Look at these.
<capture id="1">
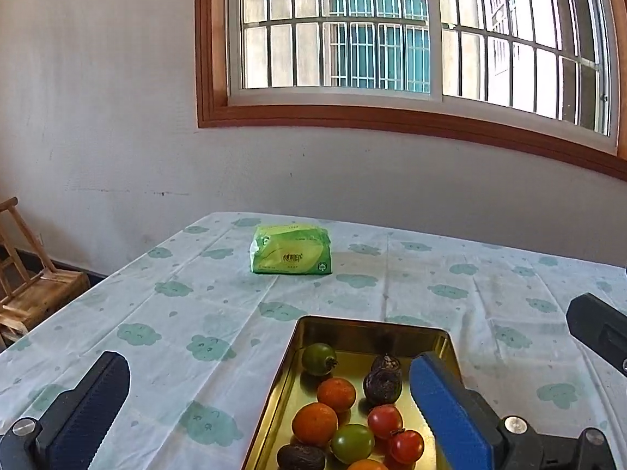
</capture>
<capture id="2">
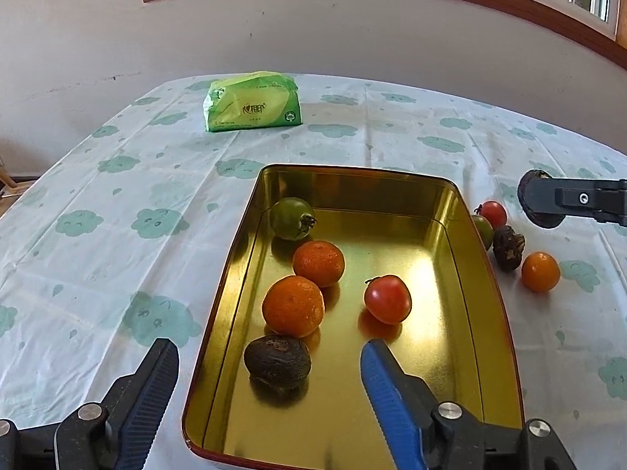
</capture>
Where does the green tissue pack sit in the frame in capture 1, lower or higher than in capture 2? lower
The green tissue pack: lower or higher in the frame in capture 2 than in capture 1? higher
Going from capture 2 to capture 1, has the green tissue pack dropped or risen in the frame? dropped
